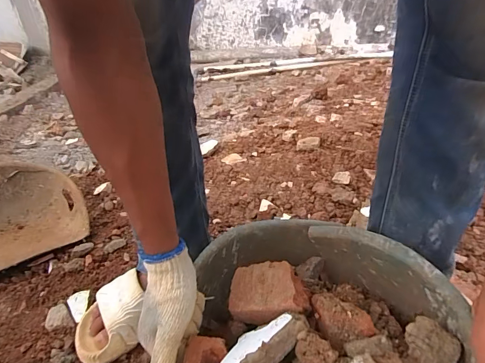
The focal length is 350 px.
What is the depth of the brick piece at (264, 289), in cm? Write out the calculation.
Endpoints: (228, 300), (309, 300)
True span: about 10.0 cm
Span in the image = 309 - 228 = 81 px
Distance = focal length * true span / span in the image = 350 * 10.0 / 81 = 43.2 cm
